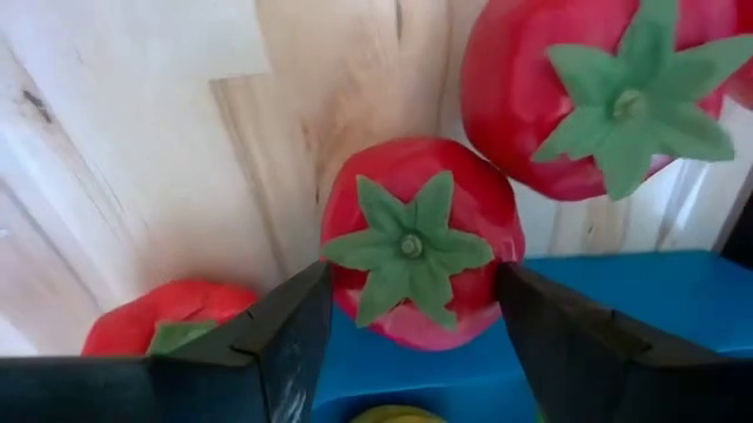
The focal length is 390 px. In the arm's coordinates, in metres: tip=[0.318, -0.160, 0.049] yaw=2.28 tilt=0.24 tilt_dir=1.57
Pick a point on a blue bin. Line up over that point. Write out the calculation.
Blue bin: at (684, 291)
Spot straight below the gripper: (418, 278)
Error right in the picture ≈ 0.137 m
Error up in the picture ≈ -0.049 m
Picture right, in the arm's axes = (cos(yaw), sin(yaw)) = (cos(2.28), sin(2.28)) = (-0.651, 0.759)
Picture up, in the arm's axes = (-sin(yaw), cos(yaw)) = (-0.759, -0.651)
Move = error right * picture right + error up * picture up = 0.137 * (-0.651, 0.759) + (-0.049) * (-0.759, -0.651) = (-0.052, 0.136) m
New position = tip + move = (0.318, -0.160) + (-0.052, 0.136) = (0.266, -0.024) m
Length of the move = sqrt((-0.052)^2 + 0.136^2) = 0.146 m
Lined up before moving (within 0.02 m)? 0.146 >= 0.02, so no
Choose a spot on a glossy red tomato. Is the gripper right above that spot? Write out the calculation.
Glossy red tomato: at (404, 162)
Spot straight below the gripper: (418, 278)
Error right in the picture ≈ -0.002 m
Error up in the picture ≈ 0.030 m
Picture right, in the arm's axes = (cos(yaw), sin(yaw)) = (cos(2.28), sin(2.28)) = (-0.651, 0.759)
Picture up, in the arm's axes = (-sin(yaw), cos(yaw)) = (-0.759, -0.651)
Move = error right * picture right + error up * picture up = -0.002 * (-0.651, 0.759) + 0.030 * (-0.759, -0.651) = (-0.021, -0.021) m
New position = tip + move = (0.318, -0.160) + (-0.021, -0.021) = (0.297, -0.181) m
Length of the move = sqrt((-0.021)^2 + (-0.021)^2) = 0.030 m
Lined up (within 0.02 m)? 0.030 >= 0.02, so no
